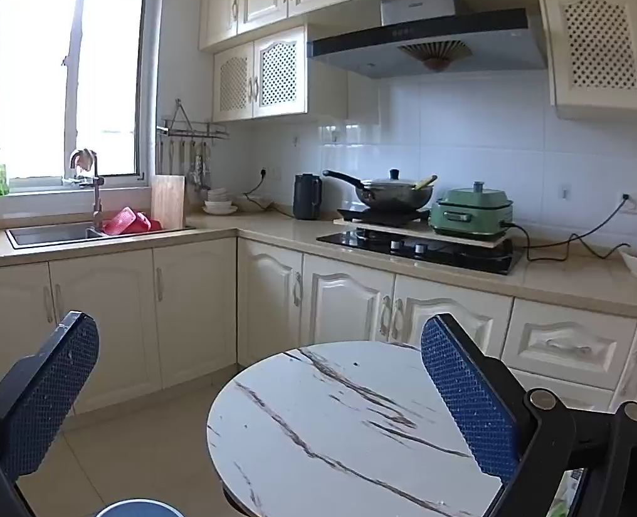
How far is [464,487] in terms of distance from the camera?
456 millimetres

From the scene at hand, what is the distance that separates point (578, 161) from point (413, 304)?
93.8 centimetres

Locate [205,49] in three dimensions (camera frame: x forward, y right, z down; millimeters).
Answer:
(2068, -670, -1289)

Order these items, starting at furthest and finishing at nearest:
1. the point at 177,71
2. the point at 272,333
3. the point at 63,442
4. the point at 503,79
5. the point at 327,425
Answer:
1. the point at 177,71
2. the point at 272,333
3. the point at 503,79
4. the point at 63,442
5. the point at 327,425

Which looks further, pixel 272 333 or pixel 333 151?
pixel 333 151

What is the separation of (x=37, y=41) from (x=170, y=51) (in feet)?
2.71

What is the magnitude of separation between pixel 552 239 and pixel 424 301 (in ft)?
2.34

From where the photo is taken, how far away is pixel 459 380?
4.15 inches

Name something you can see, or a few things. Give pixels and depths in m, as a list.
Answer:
- round table (349,447): 0.557 m

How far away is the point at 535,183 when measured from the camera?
147.1cm

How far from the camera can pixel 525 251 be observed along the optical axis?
4.861ft

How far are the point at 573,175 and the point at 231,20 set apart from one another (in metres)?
1.94

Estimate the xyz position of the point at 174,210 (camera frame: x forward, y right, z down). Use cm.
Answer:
(176.4, -69.0, -22.6)

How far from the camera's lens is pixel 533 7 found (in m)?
1.12

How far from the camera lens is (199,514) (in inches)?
42.92

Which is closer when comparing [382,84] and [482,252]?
[482,252]

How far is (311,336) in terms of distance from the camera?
1.64 meters

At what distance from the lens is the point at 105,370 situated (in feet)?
4.69
